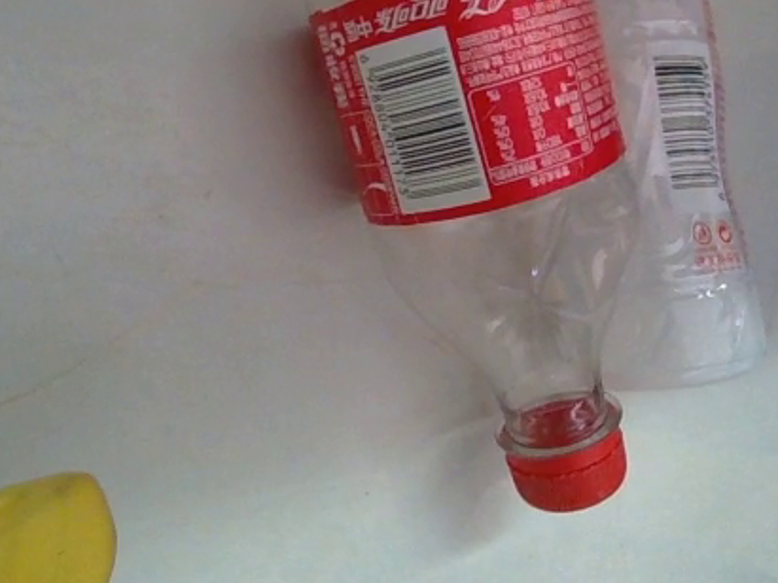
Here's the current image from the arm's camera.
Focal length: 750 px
How far the fingers are from the red-labelled bottle at <468, 103>?
3 inches
